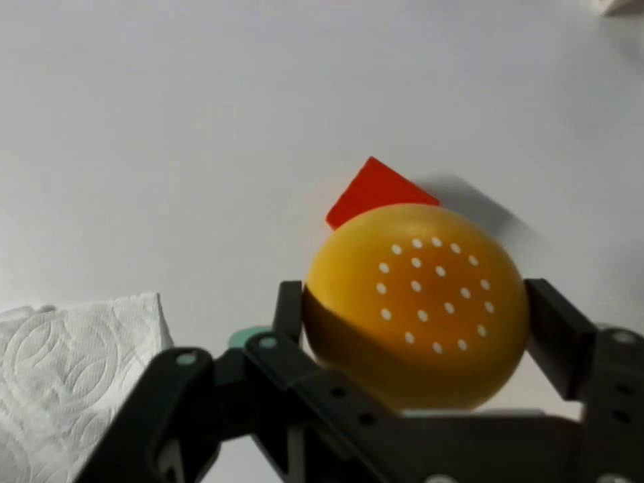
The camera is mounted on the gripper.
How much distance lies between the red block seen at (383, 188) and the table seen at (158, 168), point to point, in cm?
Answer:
13.1 cm
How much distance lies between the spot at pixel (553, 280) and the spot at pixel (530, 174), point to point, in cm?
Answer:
5.8 cm
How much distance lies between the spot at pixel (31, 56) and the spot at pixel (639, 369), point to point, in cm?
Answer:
33.7 cm
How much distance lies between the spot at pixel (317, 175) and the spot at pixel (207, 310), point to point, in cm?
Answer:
9.6 cm
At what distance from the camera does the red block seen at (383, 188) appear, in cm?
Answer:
24.1 cm
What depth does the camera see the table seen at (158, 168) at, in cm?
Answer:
28.2 cm
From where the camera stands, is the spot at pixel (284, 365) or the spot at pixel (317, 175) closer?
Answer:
the spot at pixel (284, 365)
